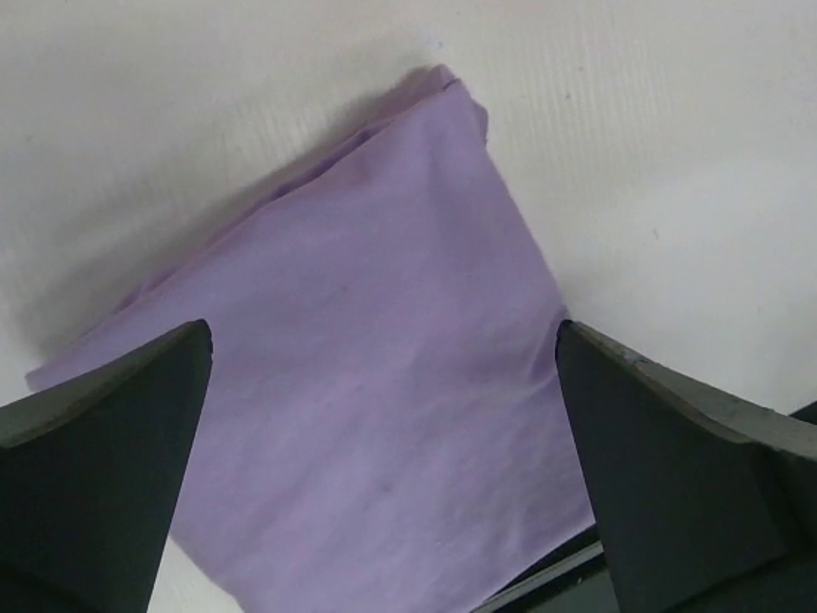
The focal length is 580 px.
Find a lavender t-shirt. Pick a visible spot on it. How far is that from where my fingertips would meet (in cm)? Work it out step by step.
Where the fingertips would meet: pixel (380, 335), depth: about 14.9 cm
Lavender t-shirt: pixel (357, 406), depth: about 29.8 cm
Ahead = object depth - fingertip depth = 29.8 - 14.9 = 14.9 cm
Right of the fingertips: about -1.3 cm
Down from the fingertips: about 5.3 cm
Total distance = sqrt(ahead^2 + right^2 + down^2) = sqrt(14.9^2 + (-1.3)^2 + 5.3^2) = 15.9 cm
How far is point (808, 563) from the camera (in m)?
0.062
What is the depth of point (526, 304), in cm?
31.2
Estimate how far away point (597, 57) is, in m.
0.291
